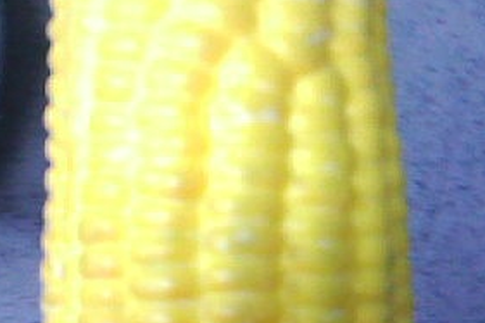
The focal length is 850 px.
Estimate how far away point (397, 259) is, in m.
0.100
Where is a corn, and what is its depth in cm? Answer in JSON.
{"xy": [226, 294], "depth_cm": 8.9}
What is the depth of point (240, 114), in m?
0.090
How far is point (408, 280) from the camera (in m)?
0.104
